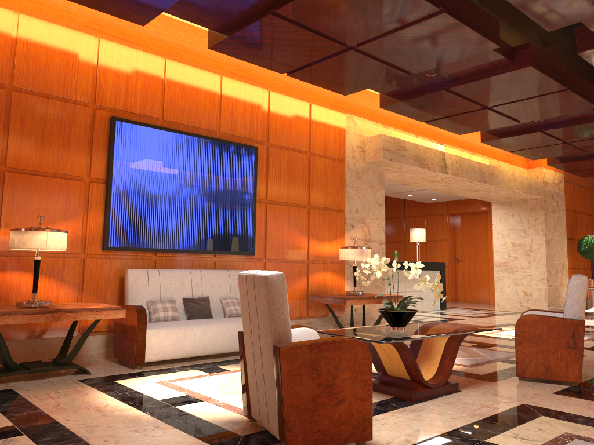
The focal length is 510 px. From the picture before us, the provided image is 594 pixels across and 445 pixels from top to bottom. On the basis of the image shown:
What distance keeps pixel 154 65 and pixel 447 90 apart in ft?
12.1

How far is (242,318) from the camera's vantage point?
3232 mm

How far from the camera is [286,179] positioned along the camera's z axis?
7289mm

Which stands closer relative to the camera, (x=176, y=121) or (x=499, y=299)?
(x=176, y=121)

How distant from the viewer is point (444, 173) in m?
9.50

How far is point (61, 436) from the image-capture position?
9.71 ft

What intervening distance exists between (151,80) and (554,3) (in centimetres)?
423

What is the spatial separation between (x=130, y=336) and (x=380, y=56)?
3.88m

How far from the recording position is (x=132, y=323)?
494 cm

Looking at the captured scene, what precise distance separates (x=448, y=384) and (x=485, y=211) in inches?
464

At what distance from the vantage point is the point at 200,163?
20.7 ft

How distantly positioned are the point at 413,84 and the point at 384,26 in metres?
1.94

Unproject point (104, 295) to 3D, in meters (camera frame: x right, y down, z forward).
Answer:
(-2.03, 0.99, 5.42)

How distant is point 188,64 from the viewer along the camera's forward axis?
6.38 meters

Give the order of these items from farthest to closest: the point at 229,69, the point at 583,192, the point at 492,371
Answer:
the point at 583,192 → the point at 229,69 → the point at 492,371

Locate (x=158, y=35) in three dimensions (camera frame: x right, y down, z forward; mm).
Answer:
(-1657, -1993, 6131)

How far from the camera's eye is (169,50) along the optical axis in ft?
20.4

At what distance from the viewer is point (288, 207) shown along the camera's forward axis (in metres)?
7.27

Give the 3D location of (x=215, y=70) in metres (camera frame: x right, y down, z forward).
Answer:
(-1.05, -1.70, 6.65)

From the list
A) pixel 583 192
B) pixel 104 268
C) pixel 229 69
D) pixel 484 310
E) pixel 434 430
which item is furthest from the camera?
pixel 583 192

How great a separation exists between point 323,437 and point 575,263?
13.8 meters

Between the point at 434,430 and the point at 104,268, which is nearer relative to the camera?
the point at 434,430
